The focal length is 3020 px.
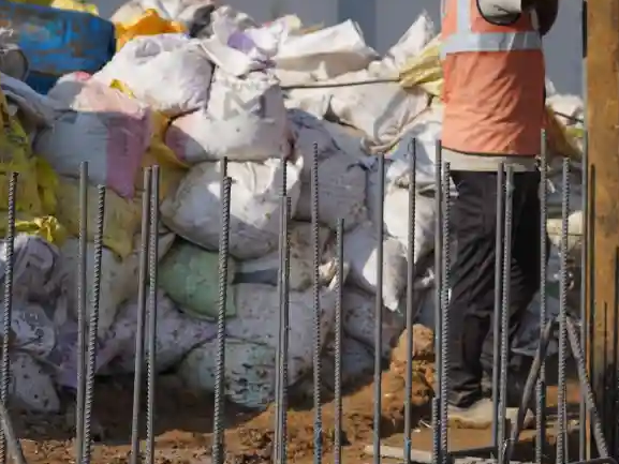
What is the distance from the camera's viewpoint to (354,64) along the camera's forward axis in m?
13.1

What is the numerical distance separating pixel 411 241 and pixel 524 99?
90.2 inches

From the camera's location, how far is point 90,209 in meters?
9.97

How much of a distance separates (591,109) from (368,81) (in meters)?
4.43

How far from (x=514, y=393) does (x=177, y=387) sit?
1155 mm

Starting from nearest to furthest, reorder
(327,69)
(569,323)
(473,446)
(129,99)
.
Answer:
(569,323) → (473,446) → (129,99) → (327,69)

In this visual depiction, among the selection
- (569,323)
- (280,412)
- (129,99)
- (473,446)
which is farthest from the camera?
(129,99)

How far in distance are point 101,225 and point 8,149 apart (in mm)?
3941

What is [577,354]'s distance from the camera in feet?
24.4

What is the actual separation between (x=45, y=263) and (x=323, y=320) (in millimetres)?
1519

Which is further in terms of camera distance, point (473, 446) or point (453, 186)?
point (453, 186)

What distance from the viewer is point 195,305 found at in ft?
34.0

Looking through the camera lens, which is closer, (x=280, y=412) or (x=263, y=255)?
(x=280, y=412)

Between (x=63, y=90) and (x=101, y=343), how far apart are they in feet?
4.04

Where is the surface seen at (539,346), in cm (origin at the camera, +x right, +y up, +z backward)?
(58, -29, -761)

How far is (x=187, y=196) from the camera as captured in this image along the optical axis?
10500 millimetres

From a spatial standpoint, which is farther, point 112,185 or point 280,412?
point 112,185

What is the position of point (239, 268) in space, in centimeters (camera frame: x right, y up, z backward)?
(-24, -13, -1057)

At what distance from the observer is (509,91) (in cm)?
914

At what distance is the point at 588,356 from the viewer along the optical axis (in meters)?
8.21

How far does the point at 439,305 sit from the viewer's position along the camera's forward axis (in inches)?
278

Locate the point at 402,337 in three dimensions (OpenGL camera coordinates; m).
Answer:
(0.33, -0.37, -10.67)

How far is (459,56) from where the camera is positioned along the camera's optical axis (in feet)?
30.4
